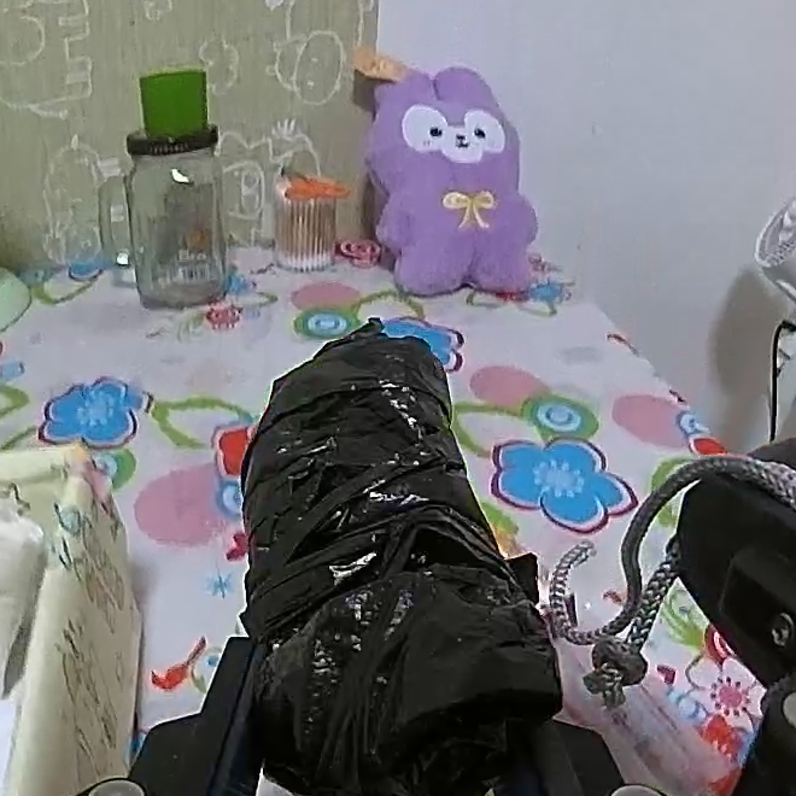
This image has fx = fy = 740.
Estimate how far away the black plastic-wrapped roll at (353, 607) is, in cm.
11.7
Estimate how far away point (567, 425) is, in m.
0.448
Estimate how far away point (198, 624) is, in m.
0.317
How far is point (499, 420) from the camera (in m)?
0.452
